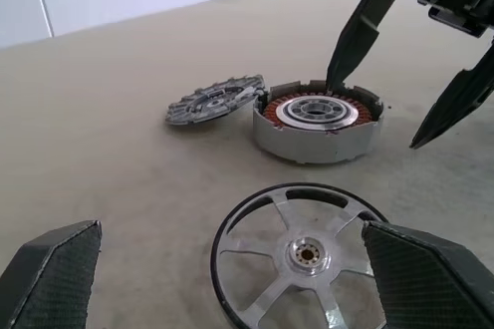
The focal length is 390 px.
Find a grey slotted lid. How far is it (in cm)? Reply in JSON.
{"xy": [215, 102], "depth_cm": 33.2}
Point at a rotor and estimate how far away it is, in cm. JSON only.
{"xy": [303, 268], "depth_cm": 18.0}
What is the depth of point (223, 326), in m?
0.18
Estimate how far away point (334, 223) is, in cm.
19.2
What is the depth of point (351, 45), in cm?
26.6
